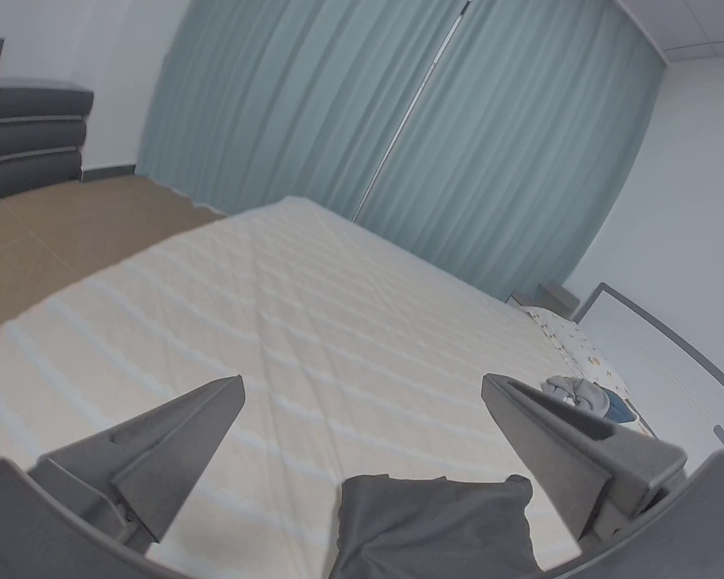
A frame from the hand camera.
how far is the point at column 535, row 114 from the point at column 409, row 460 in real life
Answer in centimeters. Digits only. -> 185
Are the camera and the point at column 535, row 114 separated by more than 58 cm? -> Yes.
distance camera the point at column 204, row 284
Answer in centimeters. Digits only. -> 44
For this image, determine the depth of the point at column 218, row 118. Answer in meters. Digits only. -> 1.26
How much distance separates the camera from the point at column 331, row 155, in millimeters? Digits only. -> 1377
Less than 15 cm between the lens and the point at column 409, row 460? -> No.
